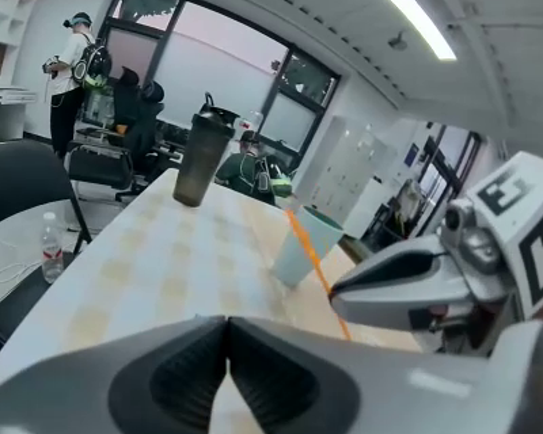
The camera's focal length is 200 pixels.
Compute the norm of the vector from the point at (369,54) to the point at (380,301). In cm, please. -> 370.9 centimeters
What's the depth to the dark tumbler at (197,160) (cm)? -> 37.9 centimeters
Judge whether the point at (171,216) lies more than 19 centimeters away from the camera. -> yes
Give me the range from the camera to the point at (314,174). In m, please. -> 3.048 meters
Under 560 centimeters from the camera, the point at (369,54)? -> yes
